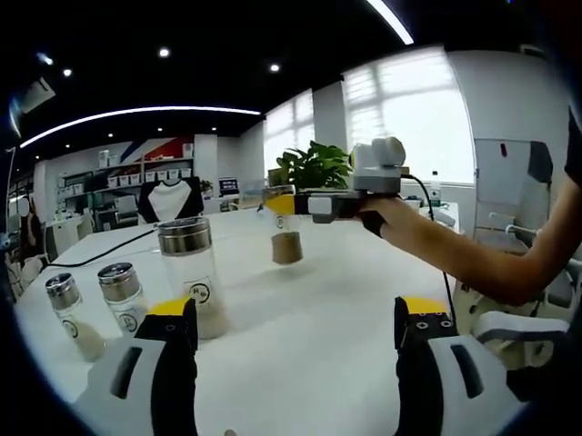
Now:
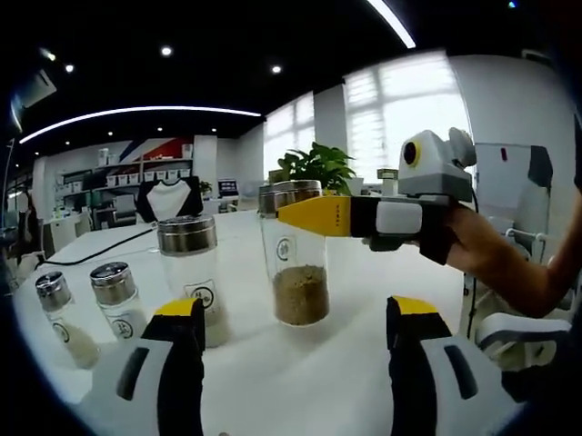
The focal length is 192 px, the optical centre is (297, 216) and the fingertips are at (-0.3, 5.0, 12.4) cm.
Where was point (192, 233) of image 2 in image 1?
[189, 236]
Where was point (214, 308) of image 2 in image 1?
[210, 302]
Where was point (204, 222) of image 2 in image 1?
[200, 224]
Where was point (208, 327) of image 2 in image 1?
[204, 322]
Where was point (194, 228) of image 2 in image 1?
[191, 231]
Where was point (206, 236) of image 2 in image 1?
[202, 238]
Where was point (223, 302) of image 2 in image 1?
[220, 296]
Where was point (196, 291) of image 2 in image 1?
[194, 287]
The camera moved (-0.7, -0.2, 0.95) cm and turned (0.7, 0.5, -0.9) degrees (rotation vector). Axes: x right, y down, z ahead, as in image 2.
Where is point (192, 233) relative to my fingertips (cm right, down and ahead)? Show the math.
In image 1: (189, 236)
Lens distortion: too large to triangulate
Depth by eye: about 13.1 cm
Right of the camera: about -8.0 cm
Down from the camera: about 1.3 cm
From the fingertips = (right, down, depth) - fingertips = (-8.0, 1.3, 13.1) - (-0.3, 5.0, 12.4) = (-7.7, -3.7, 0.7) cm
If I closed now, would that point be between the fingertips? no
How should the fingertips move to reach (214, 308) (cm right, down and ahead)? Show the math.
In image 1: (210, 302)
Lens distortion: too large to triangulate
Depth by eye: about 14.1 cm
Right of the camera: about -7.2 cm
Down from the camera: about 7.9 cm
From the fingertips = (right, down, depth) - fingertips = (-7.2, 7.9, 14.1) - (-0.3, 5.0, 12.4) = (-6.9, 2.9, 1.7) cm
If I closed now, would that point be between the fingertips? no
